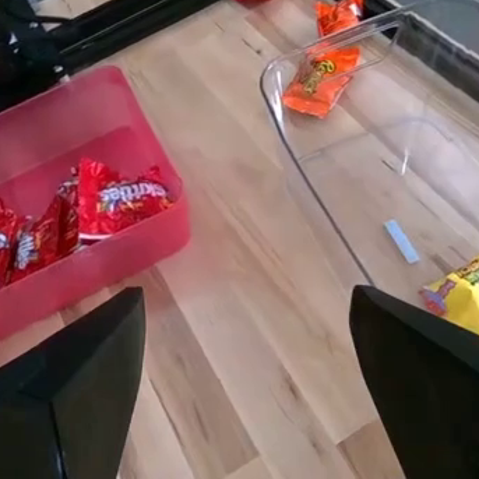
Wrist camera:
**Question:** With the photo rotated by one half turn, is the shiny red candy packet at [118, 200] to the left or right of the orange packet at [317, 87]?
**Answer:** right

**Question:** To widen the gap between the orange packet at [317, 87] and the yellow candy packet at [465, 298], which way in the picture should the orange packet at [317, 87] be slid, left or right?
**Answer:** left

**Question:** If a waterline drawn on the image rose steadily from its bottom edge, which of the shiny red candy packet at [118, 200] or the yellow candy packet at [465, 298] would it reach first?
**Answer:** the yellow candy packet

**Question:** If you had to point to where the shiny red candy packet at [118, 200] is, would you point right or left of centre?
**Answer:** left

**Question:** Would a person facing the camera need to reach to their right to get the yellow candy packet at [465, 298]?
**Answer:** no

